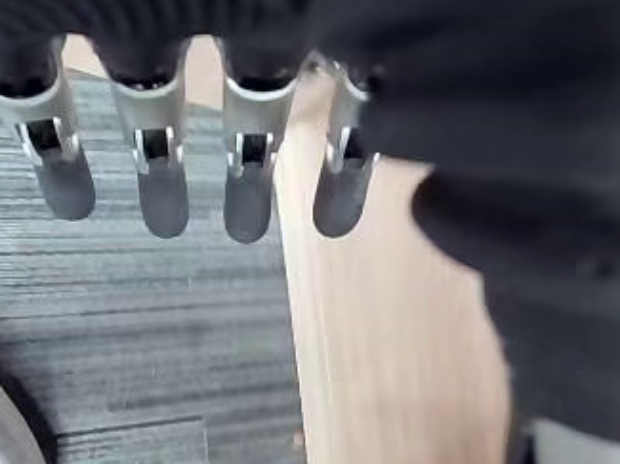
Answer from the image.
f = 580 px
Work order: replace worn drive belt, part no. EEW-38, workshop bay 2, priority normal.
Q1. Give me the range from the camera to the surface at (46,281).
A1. ~56.1 cm

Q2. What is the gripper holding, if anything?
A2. Nothing that can be seen

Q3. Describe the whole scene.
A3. Four robotic fingers with silvery segments and dark grey tips hang down from the top of the view. Below them are a pale wooden surface on the right and a streaky grey floor on the left. A large, blurry black shape covers the upper right and right side.

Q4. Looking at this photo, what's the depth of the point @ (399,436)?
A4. ~63.8 cm

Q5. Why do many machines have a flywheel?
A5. A flywheel stores rotational energy and helps keep the machine's speed steady.

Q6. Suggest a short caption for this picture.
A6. Robot hand above a wooden surface and grey floor

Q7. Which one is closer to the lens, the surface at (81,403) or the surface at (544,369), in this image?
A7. the surface at (544,369)

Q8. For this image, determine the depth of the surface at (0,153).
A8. ~57.4 cm

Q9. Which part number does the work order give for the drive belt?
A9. EEW-38

